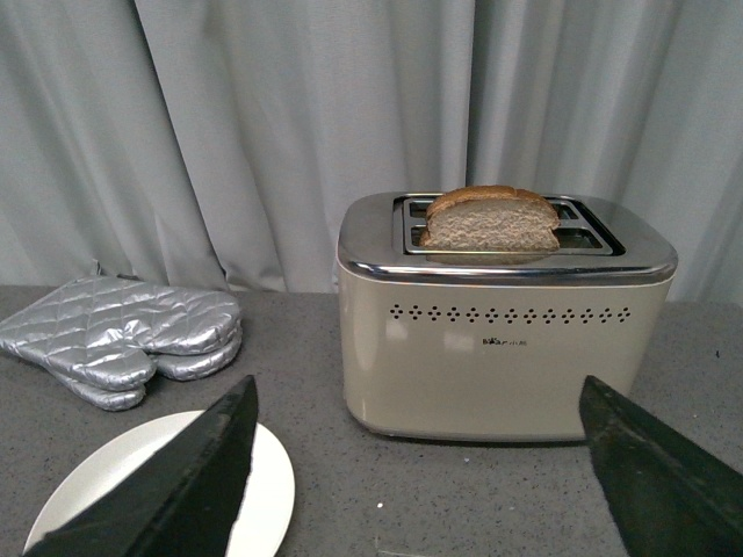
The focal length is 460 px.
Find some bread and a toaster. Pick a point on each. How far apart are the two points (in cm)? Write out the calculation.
Bread: at (476, 217), depth ≈ 33.0 cm
Toaster: at (468, 345), depth ≈ 34.5 cm
Difference across the image ≈ 9.3 cm
Depth difference = 34.5 − 33.0 = 1.5 cm
Total distance = √(difference across the image² + depth difference²) = √(9.3² + 1.5²) = 9.4 cm
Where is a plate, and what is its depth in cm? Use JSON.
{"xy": [264, 515], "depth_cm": 35.1}
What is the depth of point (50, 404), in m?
0.459
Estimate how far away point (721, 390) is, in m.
0.469
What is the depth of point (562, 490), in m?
0.373
